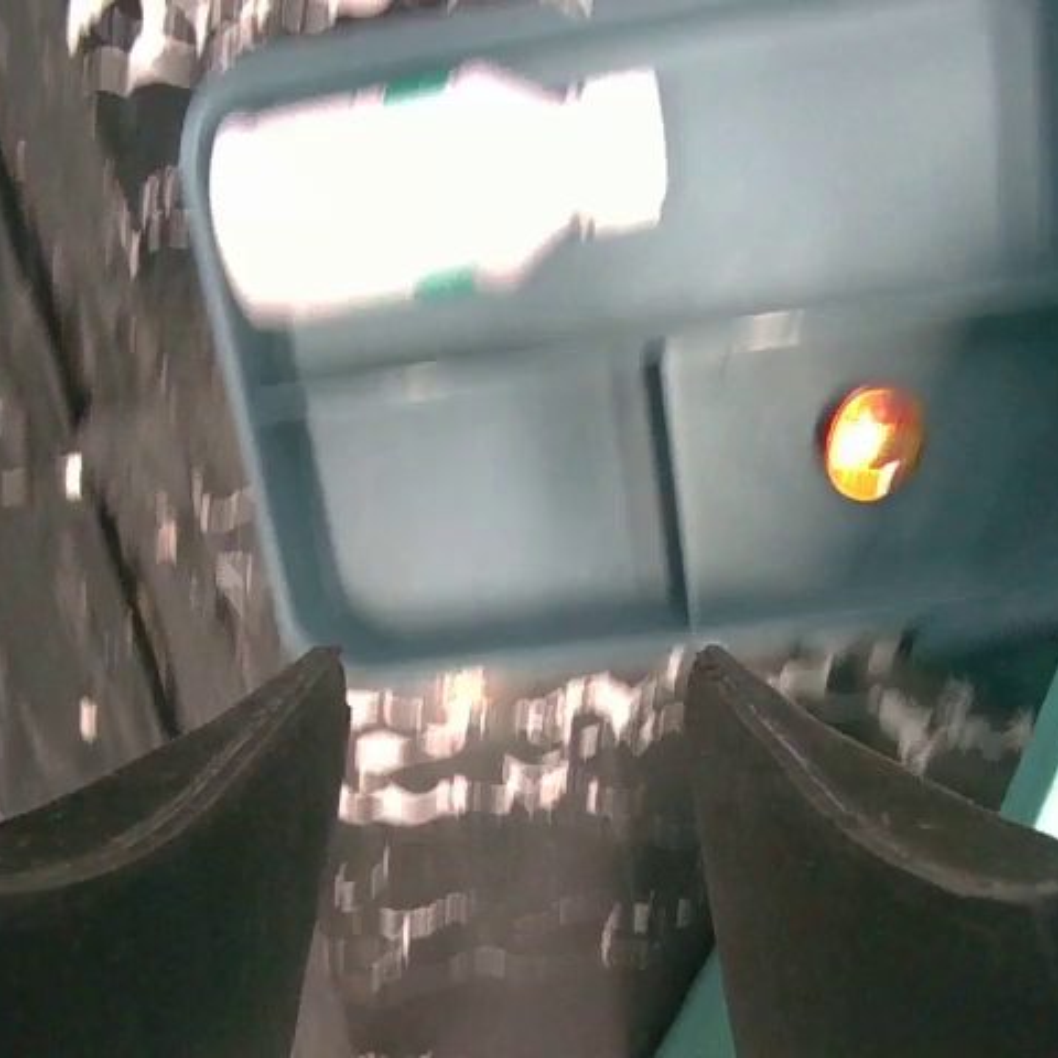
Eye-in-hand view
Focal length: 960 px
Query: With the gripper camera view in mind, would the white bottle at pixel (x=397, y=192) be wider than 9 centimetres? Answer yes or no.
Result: no
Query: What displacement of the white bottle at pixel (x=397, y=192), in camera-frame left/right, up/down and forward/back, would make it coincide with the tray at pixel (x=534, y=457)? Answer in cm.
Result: right: 3.1 centimetres, down: 5.5 centimetres, forward: 5.1 centimetres
